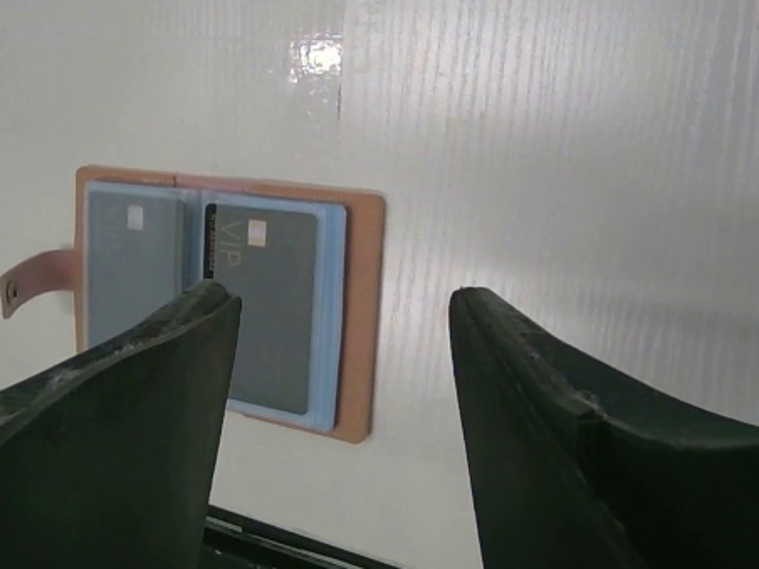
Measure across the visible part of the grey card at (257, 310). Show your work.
True size ≈ 8.5 cm
Edge pixels: (255, 404), (261, 209)
Size in pixels = √((261 - 255)² + (404 - 209)²) = 195 px
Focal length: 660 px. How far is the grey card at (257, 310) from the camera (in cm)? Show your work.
Distance = focal length × true size / size in pixels = 660 × 8.5 / 195 = 28.8 cm
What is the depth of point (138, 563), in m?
0.084
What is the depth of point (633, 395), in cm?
8.3
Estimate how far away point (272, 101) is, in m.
0.279
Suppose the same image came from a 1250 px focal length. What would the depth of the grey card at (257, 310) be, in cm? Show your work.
Distance = focal length × true size / size in pixels = 1250 × 8.5 / 195 = 54.5 cm
